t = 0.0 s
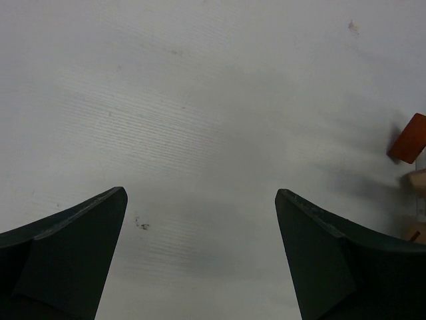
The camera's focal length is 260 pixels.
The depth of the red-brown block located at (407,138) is 32.4 centimeters.
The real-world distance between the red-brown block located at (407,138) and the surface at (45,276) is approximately 39.2 centimeters.
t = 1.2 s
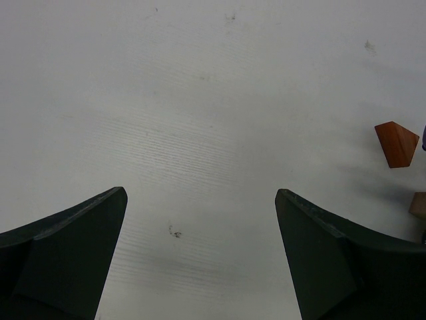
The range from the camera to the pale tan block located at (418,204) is 33.1 centimeters.
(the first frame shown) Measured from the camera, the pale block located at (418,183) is 33.2 centimeters away.
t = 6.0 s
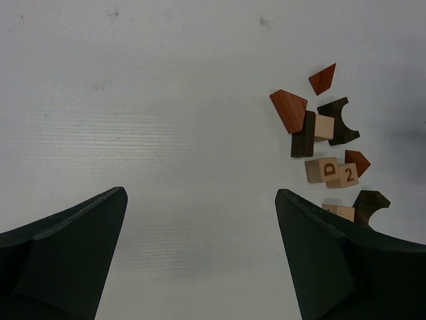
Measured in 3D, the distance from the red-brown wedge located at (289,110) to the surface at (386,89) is 20.9 centimeters.
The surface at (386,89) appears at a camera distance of 41.5 centimeters.
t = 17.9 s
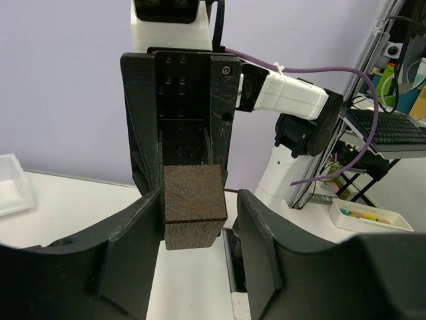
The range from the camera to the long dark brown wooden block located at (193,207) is 11.8 centimeters.
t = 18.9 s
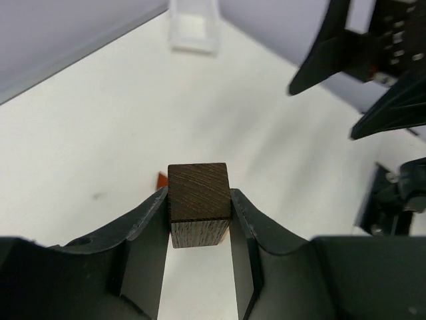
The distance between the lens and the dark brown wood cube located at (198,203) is 12.3 centimeters.
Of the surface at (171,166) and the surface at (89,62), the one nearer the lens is the surface at (171,166).
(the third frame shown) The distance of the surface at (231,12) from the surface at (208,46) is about 6.1 centimeters.
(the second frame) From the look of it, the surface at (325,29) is 34.4 centimeters from the camera.
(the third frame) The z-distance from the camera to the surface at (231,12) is 34.1 centimeters.
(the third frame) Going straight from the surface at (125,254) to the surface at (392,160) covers 42.0 centimeters.
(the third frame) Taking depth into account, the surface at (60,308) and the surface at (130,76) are 26.3 centimeters apart.
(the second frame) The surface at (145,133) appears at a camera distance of 29.7 centimeters.
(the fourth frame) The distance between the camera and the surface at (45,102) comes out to 73.3 centimeters.
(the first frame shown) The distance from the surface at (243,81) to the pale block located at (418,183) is 26.3 centimeters.
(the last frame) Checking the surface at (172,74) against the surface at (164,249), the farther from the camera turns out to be the surface at (172,74).
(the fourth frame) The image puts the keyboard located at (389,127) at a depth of 68.4 centimeters.
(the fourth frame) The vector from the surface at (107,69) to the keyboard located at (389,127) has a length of 77.3 centimeters.
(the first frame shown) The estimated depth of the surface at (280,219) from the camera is 13.9 centimeters.
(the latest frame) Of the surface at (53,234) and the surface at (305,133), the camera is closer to the surface at (53,234).
